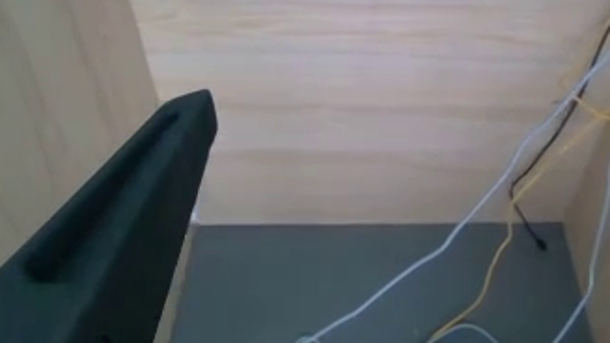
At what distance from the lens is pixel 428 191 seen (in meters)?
1.151

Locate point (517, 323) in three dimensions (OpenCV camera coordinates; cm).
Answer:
(37.5, 27.0, 108.3)

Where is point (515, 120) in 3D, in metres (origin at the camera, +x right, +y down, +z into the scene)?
(0.348, -0.082, 1.003)

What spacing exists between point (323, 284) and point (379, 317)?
4.63 inches

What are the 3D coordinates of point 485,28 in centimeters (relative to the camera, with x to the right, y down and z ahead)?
(26.0, -20.3, 87.2)

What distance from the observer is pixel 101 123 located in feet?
2.586

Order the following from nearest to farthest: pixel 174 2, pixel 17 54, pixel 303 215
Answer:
1. pixel 17 54
2. pixel 174 2
3. pixel 303 215

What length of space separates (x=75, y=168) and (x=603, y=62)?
723 millimetres

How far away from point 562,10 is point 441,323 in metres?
0.568

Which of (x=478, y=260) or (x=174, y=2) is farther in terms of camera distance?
(x=478, y=260)

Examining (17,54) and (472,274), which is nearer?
(17,54)

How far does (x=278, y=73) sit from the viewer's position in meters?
0.958

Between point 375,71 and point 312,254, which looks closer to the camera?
point 375,71

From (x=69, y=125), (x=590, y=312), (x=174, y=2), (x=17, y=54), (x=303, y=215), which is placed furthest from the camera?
(x=303, y=215)

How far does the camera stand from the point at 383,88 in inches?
38.17

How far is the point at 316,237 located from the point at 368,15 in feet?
1.593

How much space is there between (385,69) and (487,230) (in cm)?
43.2

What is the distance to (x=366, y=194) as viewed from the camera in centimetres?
116.4

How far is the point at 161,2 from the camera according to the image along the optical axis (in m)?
0.877

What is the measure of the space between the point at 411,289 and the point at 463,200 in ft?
0.632

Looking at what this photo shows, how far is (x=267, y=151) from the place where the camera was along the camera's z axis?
108.9cm

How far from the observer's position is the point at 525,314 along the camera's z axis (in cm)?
109.1

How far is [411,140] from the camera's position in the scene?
105.2 centimetres
